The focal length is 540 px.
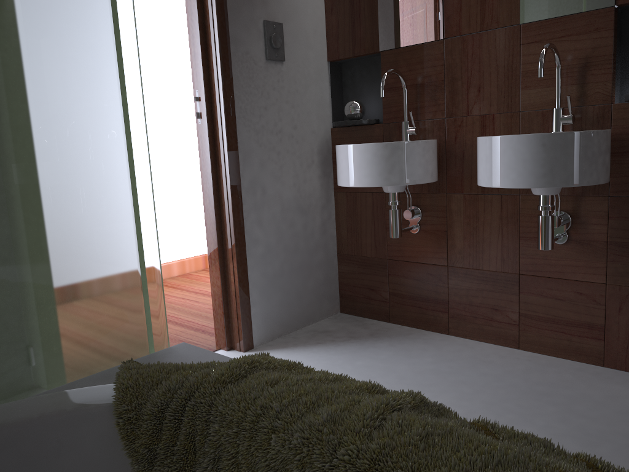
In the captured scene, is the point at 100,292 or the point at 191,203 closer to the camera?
the point at 100,292

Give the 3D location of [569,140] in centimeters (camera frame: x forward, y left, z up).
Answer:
(164, -76, 29)

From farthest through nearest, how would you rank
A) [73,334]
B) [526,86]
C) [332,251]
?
[332,251] → [526,86] → [73,334]

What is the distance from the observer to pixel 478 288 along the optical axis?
231 cm

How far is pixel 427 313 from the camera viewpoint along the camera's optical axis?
98.4 inches

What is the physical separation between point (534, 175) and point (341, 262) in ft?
4.22

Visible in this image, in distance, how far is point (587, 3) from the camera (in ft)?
6.11

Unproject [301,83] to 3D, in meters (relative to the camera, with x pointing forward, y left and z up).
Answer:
(2.53, 0.06, 0.71)

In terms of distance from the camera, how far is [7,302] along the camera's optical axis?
96 centimetres

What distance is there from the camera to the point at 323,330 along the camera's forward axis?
2596 mm

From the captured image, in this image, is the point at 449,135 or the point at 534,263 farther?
the point at 449,135

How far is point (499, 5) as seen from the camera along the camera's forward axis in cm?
207

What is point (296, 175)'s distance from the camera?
2.55 meters

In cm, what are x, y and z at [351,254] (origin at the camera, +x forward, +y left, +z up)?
(275, -18, -9)

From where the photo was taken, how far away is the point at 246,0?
88.8 inches

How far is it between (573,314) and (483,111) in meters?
0.86

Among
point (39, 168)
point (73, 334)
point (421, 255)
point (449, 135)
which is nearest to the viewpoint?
point (39, 168)

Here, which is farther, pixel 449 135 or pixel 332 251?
pixel 332 251

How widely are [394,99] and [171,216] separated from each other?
2.06m

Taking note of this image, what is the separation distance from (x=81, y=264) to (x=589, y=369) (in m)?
1.80

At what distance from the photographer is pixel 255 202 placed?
2.37 metres

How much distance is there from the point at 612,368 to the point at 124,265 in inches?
70.0

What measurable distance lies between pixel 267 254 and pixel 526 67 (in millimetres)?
1294
